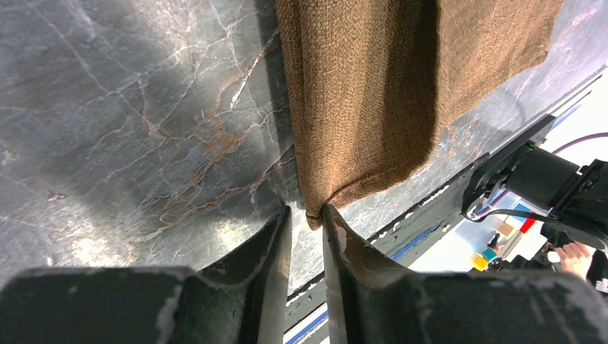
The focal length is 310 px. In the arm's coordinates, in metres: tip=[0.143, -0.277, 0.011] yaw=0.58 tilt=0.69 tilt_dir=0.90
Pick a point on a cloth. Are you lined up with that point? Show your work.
Cloth: at (396, 62)
Where the gripper would land, going straight down: (304, 211)
Offset right in the image ≈ 0.052 m
Offset up in the image ≈ 0.061 m
Image right, in the arm's axes = (cos(yaw), sin(yaw)) = (cos(0.58), sin(0.58)) = (0.836, 0.548)
Image up, in the arm's axes = (-sin(yaw), cos(yaw)) = (-0.548, 0.836)
Move = offset right * image right + offset up * image up = 0.052 * (0.836, 0.548) + 0.061 * (-0.548, 0.836) = (0.010, 0.079) m
Target = tip + move = (0.143, -0.277) + (0.010, 0.079) = (0.153, -0.198) m
Distance to move = sqrt(0.010^2 + 0.079^2) = 0.080 m
Lined up (within 0.02 m)? 0.080 >= 0.02, so no
